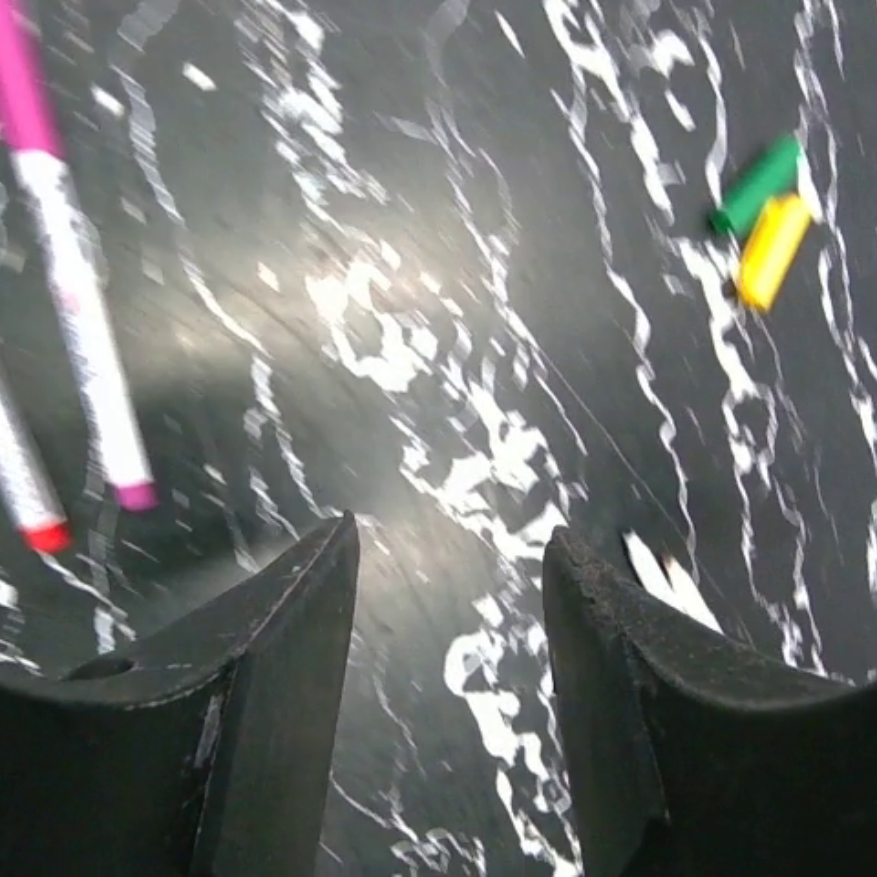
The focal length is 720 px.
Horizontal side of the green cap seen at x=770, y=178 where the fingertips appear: left
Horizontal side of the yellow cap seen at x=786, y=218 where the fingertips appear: left
